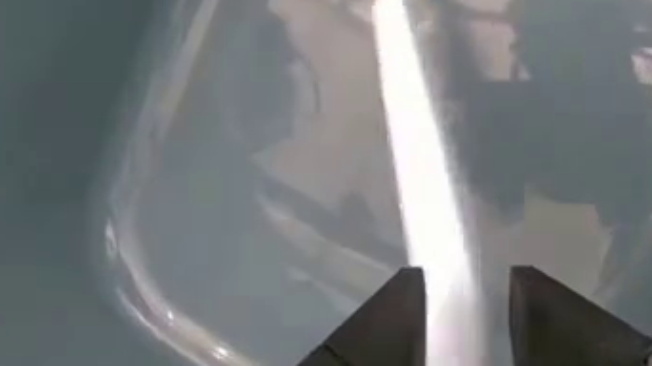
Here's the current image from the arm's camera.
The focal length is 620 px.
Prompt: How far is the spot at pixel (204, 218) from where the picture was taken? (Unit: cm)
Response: 20.3

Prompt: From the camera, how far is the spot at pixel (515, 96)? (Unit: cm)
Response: 15.5

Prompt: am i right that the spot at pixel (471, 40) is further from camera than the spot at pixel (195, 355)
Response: no

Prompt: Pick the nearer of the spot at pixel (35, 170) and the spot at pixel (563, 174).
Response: spot at pixel (563, 174)

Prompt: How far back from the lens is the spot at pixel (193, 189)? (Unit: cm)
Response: 20.2

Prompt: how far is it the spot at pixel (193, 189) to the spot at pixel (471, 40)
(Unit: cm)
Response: 9.9

